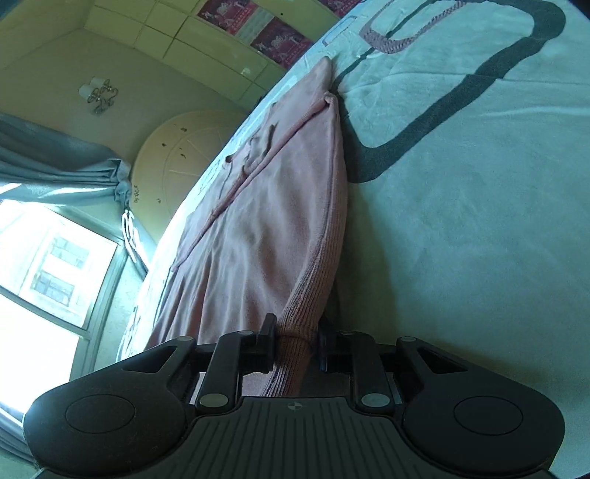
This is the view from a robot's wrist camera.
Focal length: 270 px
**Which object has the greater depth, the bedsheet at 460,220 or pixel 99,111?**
Looks like pixel 99,111.

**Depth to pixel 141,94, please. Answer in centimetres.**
Maybe 167.9 centimetres.

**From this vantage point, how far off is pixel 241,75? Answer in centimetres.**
The camera is 222.4 centimetres from pixel 241,75.

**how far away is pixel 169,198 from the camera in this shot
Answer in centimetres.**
It's about 145.3 centimetres away.

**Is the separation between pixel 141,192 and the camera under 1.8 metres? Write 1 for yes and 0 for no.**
1

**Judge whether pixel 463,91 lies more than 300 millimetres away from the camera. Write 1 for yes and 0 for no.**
0

